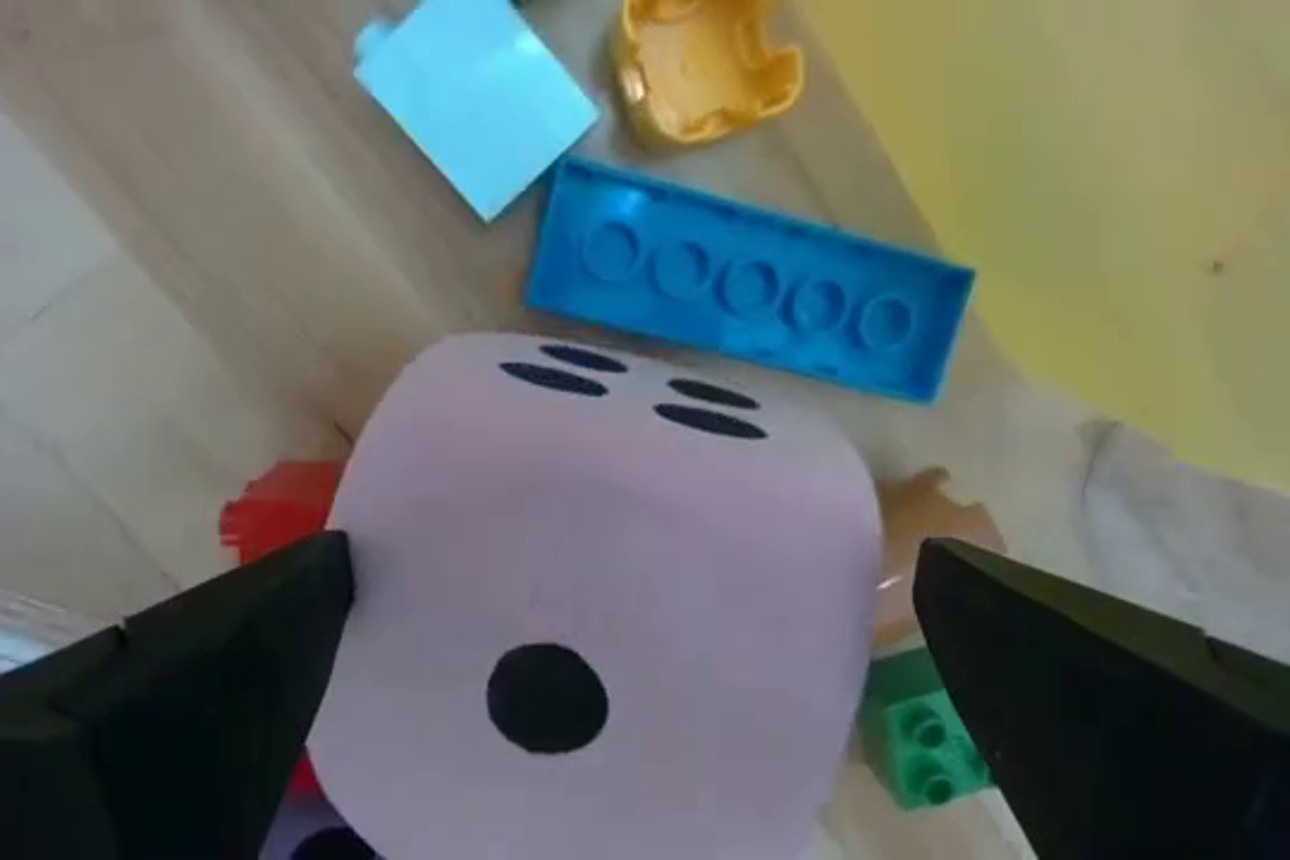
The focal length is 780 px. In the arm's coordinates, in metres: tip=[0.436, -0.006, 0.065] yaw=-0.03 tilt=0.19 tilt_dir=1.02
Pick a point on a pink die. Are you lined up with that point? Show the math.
Pink die: at (600, 607)
Spot straight below the gripper: (641, 567)
Gap right in the picture: about -0.006 m
Gap up in the picture: about -0.004 m
Picture right, in the arm's axes = (cos(yaw), sin(yaw)) = (cos(-0.03), sin(-0.03)) = (1.000, -0.030)
Picture up, in the arm's axes = (-sin(yaw), cos(yaw)) = (0.030, 1.000)
Move = gap right * picture right + gap up * picture up = -0.006 * (1.000, -0.030) + (-0.004) * (0.030, 1.000) = (-0.006, -0.004) m
New position = tip + move = (0.436, -0.006) + (-0.006, -0.004) = (0.430, -0.010) m
Length of the move = sqrt((-0.006)^2 + (-0.004)^2) = 0.007 m
Lined up (within 0.02 m)? 0.007 < 0.02, so yes
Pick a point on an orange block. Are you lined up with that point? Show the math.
Orange block: at (708, 58)
Spot straight below the gripper: (641, 567)
Gap right in the picture: about 0.022 m
Gap up in the picture: about 0.082 m
Picture right, in the arm's axes = (cos(yaw), sin(yaw)) = (cos(-0.03), sin(-0.03)) = (1.000, -0.030)
Picture up, in the arm's axes = (-sin(yaw), cos(yaw)) = (0.030, 1.000)
Move = gap right * picture right + gap up * picture up = 0.022 * (1.000, -0.030) + 0.082 * (0.030, 1.000) = (0.024, 0.081) m
New position = tip + move = (0.436, -0.006) + (0.024, 0.081) = (0.460, 0.075) m
Length of the move = sqrt(0.024^2 + 0.081^2) = 0.084 m
Lined up (within 0.02 m)? 0.084 >= 0.02, so no
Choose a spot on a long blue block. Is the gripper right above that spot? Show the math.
Long blue block: at (748, 278)
Spot straight below the gripper: (641, 567)
Gap right in the picture: about 0.034 m
Gap up in the picture: about 0.040 m
Picture right, in the arm's axes = (cos(yaw), sin(yaw)) = (cos(-0.03), sin(-0.03)) = (1.000, -0.030)
Picture up, in the arm's axes = (-sin(yaw), cos(yaw)) = (0.030, 1.000)
Move = gap right * picture right + gap up * picture up = 0.034 * (1.000, -0.030) + 0.040 * (0.030, 1.000) = (0.035, 0.039) m
New position = tip + move = (0.436, -0.006) + (0.035, 0.039) = (0.471, 0.033) m
Length of the move = sqrt(0.035^2 + 0.039^2) = 0.052 m
Lined up (within 0.02 m)? 0.052 >= 0.02, so no
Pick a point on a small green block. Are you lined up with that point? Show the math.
Small green block: at (923, 741)
Spot straight below the gripper: (641, 567)
Gap right in the picture: about 0.082 m
Gap up in the picture: about -0.069 m
Picture right, in the arm's axes = (cos(yaw), sin(yaw)) = (cos(-0.03), sin(-0.03)) = (1.000, -0.030)
Picture up, in the arm's axes = (-sin(yaw), cos(yaw)) = (0.030, 1.000)
Move = gap right * picture right + gap up * picture up = 0.082 * (1.000, -0.030) + (-0.069) * (0.030, 1.000) = (0.080, -0.071) m
New position = tip + move = (0.436, -0.006) + (0.080, -0.071) = (0.516, -0.077) m
Length of the move = sqrt(0.080^2 + (-0.071)^2) = 0.107 m
Lined up (within 0.02 m)? 0.107 >= 0.02, so no
